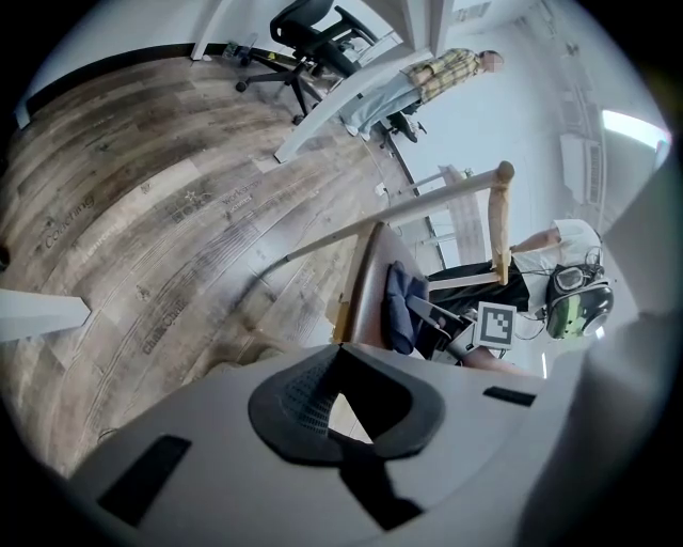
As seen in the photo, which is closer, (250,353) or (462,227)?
(250,353)

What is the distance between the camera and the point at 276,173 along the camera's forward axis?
63.6 cm

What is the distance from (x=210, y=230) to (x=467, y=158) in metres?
3.291

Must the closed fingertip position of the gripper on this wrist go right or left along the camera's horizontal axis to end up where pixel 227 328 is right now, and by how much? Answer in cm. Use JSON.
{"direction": "left", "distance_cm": 34.6}

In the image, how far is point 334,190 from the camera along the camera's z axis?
920 mm

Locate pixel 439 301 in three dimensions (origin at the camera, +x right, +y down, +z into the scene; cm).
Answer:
(62.8, 20.3, 90.8)

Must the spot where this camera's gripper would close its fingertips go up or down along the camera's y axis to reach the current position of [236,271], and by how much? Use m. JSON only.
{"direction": "up", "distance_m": 0.045}

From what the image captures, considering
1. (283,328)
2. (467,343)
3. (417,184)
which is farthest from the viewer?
(417,184)

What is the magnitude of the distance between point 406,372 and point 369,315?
6.60 inches

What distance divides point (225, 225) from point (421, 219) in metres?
2.925

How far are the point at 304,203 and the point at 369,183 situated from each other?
33.81 inches

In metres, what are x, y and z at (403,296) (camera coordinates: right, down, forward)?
(0.123, 0.051, 0.291)

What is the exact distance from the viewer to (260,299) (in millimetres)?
514

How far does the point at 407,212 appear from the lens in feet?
0.987

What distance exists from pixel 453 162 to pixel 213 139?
10.159 ft

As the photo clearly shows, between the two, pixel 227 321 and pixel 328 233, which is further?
pixel 328 233

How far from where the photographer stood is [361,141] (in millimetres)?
1412

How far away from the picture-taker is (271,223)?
58.8 centimetres

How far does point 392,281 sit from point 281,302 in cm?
43.1

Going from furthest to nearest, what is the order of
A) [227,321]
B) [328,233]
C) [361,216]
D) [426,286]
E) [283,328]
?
[361,216], [328,233], [283,328], [227,321], [426,286]

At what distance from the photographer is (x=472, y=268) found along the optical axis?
0.795 metres

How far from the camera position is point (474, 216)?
39.12 inches

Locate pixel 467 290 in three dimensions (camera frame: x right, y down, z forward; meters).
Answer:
(0.762, 0.122, 0.803)

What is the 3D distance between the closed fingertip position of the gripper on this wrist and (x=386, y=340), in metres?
0.174

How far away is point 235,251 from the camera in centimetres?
47.6

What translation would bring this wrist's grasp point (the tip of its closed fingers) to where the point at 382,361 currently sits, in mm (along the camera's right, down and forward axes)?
(16, -3, -30)

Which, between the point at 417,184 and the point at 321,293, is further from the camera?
the point at 417,184
